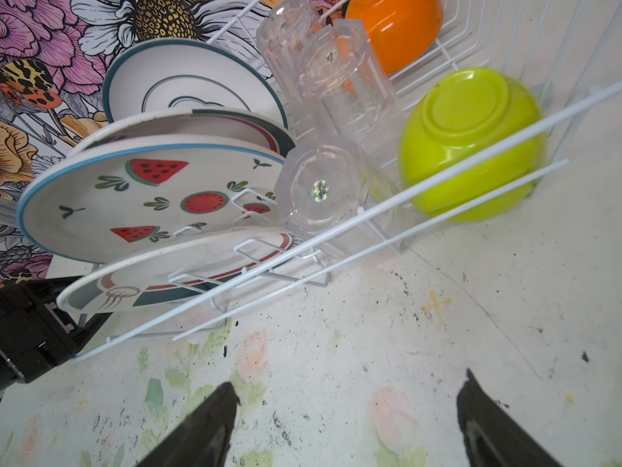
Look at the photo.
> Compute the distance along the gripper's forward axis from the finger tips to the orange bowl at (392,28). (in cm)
26.5 centimeters
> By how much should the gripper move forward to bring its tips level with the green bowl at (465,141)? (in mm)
108 millimeters
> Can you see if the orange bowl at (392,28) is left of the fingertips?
No
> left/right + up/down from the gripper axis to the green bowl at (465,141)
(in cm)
Right by 7.5 centimeters and up by 7.0 centimeters
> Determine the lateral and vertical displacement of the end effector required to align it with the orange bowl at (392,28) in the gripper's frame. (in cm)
Right by 5.0 centimeters and up by 15.4 centimeters
